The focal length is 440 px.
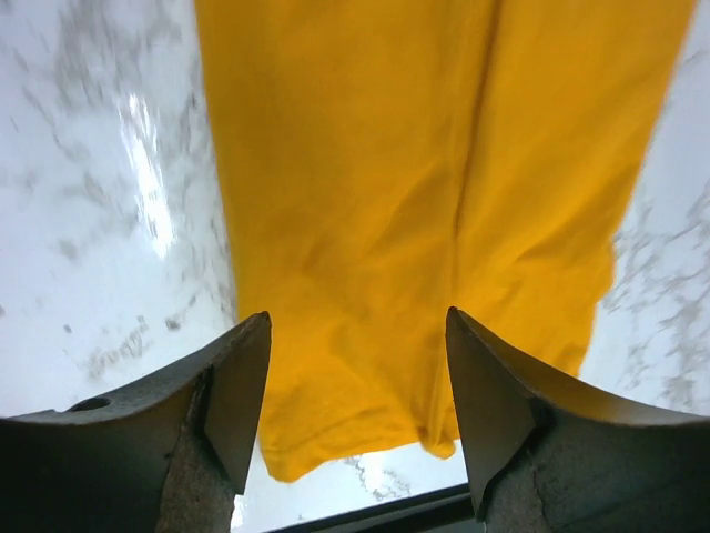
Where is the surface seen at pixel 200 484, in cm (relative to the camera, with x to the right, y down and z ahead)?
(-3.1, 4.2, 8.4)

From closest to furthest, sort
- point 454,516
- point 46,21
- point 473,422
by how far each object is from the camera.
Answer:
point 473,422
point 46,21
point 454,516

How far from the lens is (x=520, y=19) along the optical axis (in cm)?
18.3

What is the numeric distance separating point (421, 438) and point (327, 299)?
112 mm

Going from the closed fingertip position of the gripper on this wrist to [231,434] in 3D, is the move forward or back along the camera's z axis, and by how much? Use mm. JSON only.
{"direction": "back", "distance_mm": 47}

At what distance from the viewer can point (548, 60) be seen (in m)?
0.193

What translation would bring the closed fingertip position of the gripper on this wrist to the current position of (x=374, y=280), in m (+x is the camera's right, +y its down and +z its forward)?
(0.008, -0.013, 0.067)

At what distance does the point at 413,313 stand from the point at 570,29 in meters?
0.150

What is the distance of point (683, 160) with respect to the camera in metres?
0.243

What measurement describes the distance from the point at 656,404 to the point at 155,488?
1.237ft

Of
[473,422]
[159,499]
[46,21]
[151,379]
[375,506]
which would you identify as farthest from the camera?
[375,506]

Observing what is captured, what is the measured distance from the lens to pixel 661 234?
0.859 feet

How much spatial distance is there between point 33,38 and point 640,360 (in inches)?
14.88

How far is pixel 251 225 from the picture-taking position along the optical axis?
193mm

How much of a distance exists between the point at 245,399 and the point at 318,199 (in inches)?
4.10

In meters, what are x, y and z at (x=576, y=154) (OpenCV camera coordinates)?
(0.108, -0.057, 0.217)

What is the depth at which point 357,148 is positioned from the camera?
0.190 metres

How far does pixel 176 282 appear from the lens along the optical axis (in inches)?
7.84

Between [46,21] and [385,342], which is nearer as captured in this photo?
[46,21]

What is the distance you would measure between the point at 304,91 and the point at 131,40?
65mm

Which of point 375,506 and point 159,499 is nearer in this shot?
point 159,499

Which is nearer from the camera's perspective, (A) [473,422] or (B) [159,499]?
(B) [159,499]

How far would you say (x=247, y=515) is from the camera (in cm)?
27.2

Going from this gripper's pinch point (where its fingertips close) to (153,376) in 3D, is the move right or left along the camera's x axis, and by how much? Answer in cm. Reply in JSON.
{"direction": "left", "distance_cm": 4.2}

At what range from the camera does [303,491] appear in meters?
0.275

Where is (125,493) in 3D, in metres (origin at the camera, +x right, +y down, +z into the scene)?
(-0.033, 0.032, 0.061)

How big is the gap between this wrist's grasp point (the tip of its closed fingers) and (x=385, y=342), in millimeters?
85
